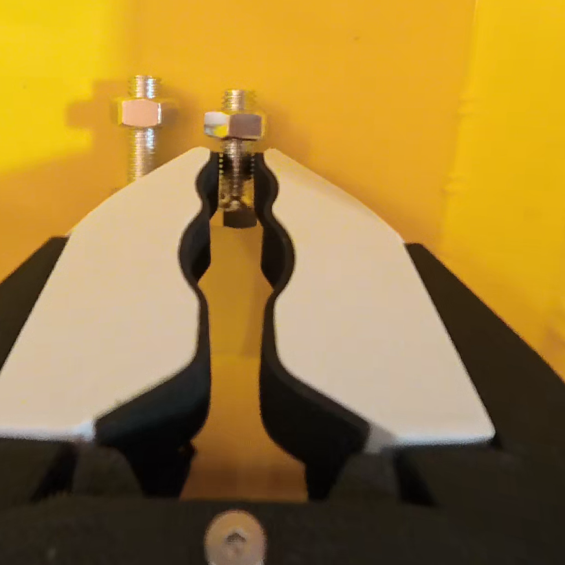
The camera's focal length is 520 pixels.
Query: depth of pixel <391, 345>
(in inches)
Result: I'd say 3.2 inches.
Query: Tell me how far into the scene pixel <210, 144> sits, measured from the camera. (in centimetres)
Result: Close to 14.4 centimetres.
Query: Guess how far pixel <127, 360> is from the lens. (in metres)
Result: It's about 0.075 metres away.
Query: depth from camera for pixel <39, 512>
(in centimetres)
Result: That's 5.6 centimetres.
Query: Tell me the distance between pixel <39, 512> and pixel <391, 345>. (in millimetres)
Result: The distance is about 50 millimetres.
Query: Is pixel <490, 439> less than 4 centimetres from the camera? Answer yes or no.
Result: no
